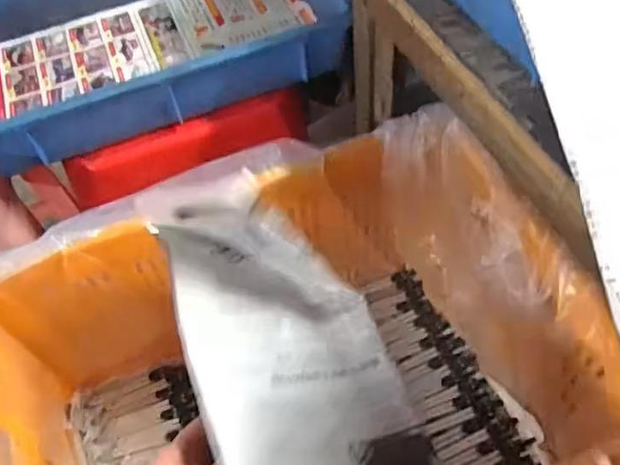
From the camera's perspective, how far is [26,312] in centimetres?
52.2

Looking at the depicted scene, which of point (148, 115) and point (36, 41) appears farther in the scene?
point (36, 41)

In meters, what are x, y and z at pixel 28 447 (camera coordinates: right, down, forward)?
(-0.238, 0.182, 0.512)

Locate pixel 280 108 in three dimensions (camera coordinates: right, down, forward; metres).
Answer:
(-0.036, -0.149, 0.741)

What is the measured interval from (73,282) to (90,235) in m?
0.047

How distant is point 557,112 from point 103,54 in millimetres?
663

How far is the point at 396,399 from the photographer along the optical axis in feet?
1.315

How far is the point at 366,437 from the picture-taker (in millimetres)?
380

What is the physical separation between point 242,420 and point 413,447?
0.355 ft

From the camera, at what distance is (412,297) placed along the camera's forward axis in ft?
2.436

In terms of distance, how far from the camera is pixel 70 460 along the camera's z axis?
0.582m

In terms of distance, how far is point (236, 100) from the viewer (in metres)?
0.691

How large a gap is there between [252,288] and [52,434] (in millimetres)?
281

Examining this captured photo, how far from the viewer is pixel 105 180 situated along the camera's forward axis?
2.210 ft

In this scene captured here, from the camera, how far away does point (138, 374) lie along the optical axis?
0.698m

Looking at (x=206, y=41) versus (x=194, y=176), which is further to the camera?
(x=206, y=41)

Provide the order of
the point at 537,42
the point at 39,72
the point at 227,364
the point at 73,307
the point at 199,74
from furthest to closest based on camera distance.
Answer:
1. the point at 39,72
2. the point at 199,74
3. the point at 73,307
4. the point at 227,364
5. the point at 537,42

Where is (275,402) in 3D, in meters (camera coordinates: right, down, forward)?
(-0.022, 0.107, 0.381)

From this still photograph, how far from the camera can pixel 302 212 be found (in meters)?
0.606

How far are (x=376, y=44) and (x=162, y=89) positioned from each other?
0.217 m

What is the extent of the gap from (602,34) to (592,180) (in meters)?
0.063

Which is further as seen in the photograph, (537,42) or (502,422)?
(502,422)

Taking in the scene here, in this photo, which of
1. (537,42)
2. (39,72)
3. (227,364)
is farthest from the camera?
(39,72)
